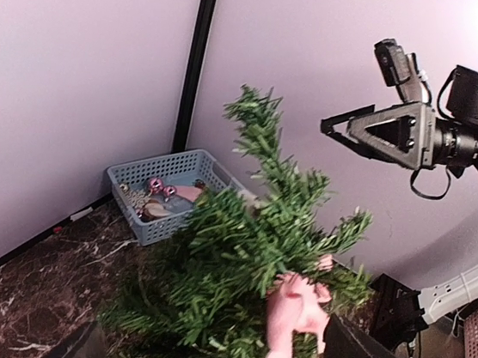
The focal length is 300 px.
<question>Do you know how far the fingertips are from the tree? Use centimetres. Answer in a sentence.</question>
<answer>The gap is 10.2 cm.</answer>
